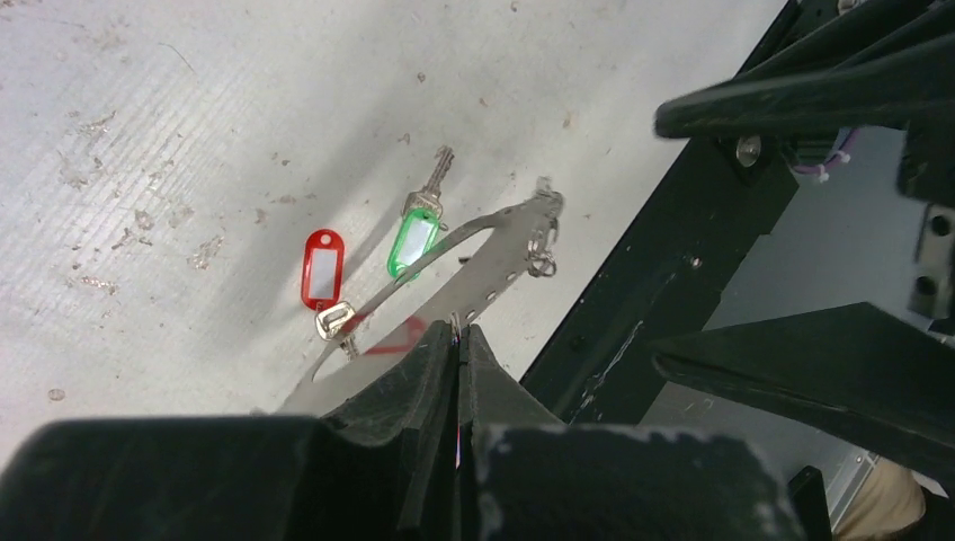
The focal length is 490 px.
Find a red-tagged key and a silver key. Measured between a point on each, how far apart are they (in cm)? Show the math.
Red-tagged key: pixel (323, 245), depth ≈ 28.7 cm
Silver key: pixel (422, 200), depth ≈ 30.7 cm
Gap in the image plane ≈ 6.4 cm
Depth gap = 30.7 - 28.7 = 2.0 cm
Total distance = sqrt(gap in the image plane^2 + depth gap^2) = sqrt(6.4^2 + 2.0^2) = 6.7 cm
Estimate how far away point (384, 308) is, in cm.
31.3
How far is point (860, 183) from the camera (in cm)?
50.4
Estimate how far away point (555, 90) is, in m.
0.331
